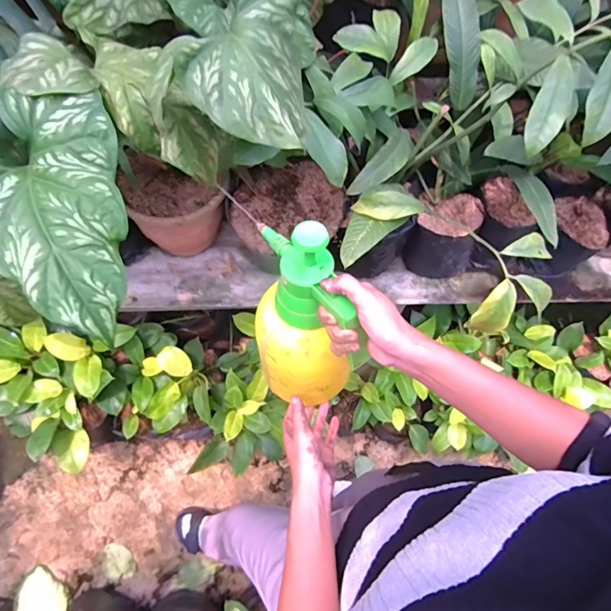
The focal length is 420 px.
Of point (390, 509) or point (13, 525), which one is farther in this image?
point (13, 525)

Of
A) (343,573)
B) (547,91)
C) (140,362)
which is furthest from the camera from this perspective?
(140,362)

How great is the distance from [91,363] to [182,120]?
782 mm

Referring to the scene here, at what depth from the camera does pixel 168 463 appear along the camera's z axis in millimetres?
1189

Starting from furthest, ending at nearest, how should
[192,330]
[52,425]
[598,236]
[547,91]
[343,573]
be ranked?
[192,330], [52,425], [598,236], [547,91], [343,573]

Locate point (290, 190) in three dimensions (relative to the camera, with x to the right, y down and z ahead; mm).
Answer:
(-32, -237, 864)

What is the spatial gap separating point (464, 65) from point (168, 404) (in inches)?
38.44

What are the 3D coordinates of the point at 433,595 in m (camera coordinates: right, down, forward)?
(0.075, 0.170, 0.244)

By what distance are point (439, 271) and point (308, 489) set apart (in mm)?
602

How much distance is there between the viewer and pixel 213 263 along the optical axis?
3.085 ft

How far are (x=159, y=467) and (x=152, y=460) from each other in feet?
0.09

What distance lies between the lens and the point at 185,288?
2.959 ft

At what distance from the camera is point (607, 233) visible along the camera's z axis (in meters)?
0.85

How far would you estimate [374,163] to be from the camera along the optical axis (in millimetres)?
691

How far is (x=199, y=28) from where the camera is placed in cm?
44.4

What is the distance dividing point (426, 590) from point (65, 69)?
0.51m

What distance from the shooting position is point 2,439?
1.17 meters

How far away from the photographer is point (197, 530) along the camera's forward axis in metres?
1.09

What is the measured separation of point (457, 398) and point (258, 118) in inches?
12.47

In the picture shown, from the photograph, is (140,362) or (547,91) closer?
(547,91)

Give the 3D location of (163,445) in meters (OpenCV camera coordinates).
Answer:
(-0.411, 0.402, 1.205)

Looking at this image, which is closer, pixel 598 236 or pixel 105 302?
pixel 105 302

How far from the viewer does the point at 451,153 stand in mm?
784
